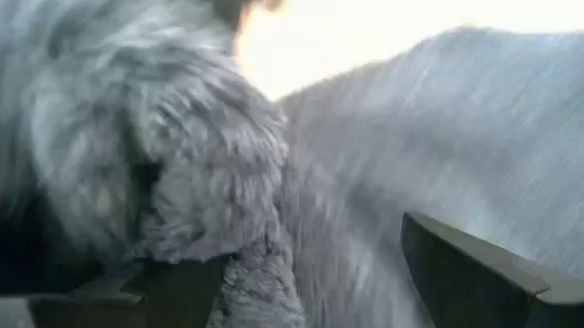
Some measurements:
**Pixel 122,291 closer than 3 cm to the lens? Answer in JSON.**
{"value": false}

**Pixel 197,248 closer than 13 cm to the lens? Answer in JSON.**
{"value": true}

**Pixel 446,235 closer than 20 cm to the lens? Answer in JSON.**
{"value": true}

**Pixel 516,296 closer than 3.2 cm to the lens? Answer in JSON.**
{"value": false}

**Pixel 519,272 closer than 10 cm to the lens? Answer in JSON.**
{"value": true}

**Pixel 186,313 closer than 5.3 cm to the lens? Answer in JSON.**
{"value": false}

